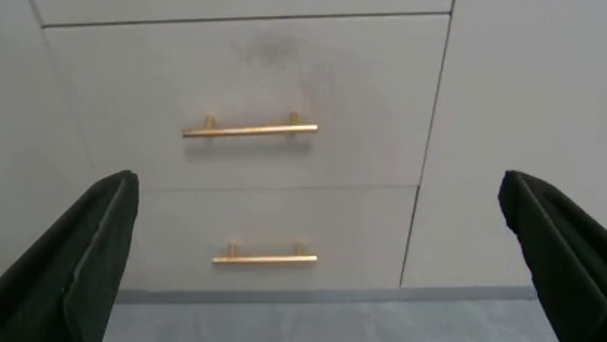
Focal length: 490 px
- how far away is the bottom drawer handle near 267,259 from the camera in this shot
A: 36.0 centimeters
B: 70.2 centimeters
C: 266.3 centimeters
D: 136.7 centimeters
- B
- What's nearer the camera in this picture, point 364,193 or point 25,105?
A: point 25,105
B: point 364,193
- A
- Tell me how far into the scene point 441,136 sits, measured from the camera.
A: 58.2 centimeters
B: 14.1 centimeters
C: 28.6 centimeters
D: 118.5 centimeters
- A
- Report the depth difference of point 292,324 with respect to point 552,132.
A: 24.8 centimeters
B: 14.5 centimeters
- A
